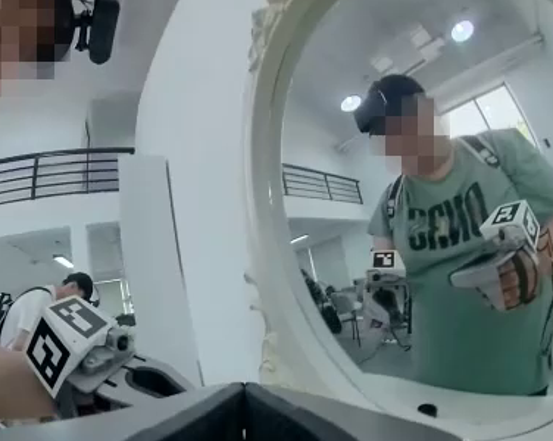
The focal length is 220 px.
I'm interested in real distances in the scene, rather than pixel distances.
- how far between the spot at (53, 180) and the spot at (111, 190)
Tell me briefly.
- Just about 36.7 in.
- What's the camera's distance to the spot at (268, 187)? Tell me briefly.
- 15.2 in.
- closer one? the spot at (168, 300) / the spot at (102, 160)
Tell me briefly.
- Looks like the spot at (168, 300).
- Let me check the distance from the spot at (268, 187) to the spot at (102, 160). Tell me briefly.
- Close to 151.3 in.
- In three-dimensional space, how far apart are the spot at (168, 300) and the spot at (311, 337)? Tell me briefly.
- They're about 31.6 in apart.
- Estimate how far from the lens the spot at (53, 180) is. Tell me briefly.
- About 96.4 in from the camera.
